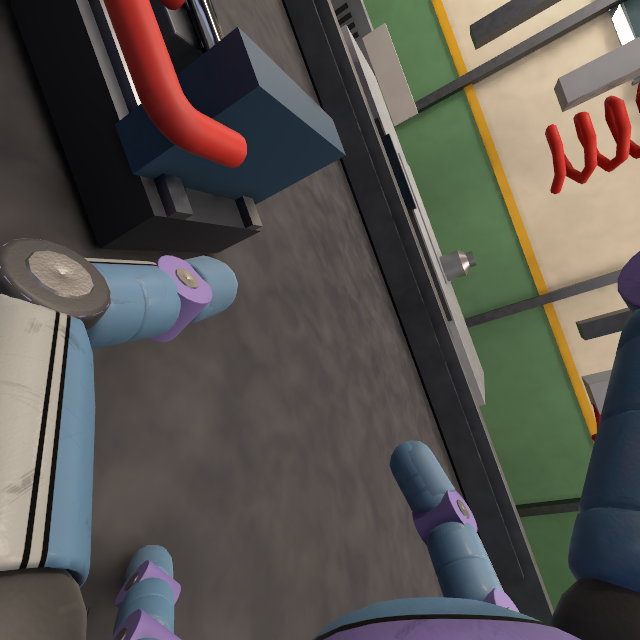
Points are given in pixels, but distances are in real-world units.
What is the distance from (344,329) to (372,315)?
0.17 m

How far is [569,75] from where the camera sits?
7.481ft

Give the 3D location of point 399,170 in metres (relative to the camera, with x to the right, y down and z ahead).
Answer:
(0.452, -0.850, 2.201)

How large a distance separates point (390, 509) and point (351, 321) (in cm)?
27.8

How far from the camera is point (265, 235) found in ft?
1.51

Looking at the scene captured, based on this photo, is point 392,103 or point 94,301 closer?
point 94,301

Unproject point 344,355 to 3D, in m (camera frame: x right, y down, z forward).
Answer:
(0.035, 0.051, 0.556)

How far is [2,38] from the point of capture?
238mm

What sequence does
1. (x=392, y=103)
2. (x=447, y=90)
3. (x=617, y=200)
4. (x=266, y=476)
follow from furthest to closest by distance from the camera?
(x=447, y=90), (x=617, y=200), (x=392, y=103), (x=266, y=476)

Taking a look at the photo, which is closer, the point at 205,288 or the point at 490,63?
the point at 205,288

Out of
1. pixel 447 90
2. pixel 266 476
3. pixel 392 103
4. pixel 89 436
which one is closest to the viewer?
pixel 89 436

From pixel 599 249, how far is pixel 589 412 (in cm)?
173.4

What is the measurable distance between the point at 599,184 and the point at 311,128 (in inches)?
189.10

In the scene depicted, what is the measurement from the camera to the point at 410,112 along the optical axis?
6.942 feet

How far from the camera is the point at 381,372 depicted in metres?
0.68

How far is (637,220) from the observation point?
151.17 inches

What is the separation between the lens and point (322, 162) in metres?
0.30

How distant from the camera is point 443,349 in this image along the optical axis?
88.9 centimetres

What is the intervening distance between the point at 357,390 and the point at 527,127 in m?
4.64

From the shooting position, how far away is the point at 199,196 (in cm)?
27.0

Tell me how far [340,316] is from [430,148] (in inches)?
176.66

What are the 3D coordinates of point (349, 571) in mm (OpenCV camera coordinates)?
(29, 251, 386)

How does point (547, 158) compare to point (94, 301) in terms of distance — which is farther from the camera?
point (547, 158)
